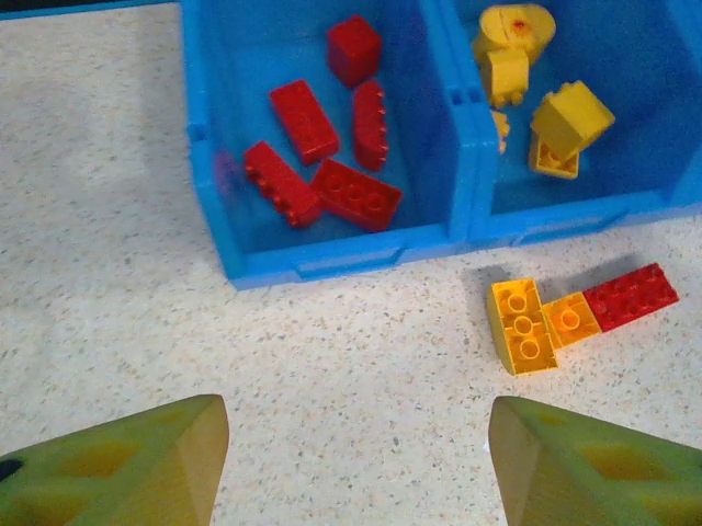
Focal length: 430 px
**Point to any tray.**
(329, 263)

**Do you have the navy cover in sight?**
No.

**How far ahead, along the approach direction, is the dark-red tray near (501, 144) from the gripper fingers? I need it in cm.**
No dark-red tray in view.

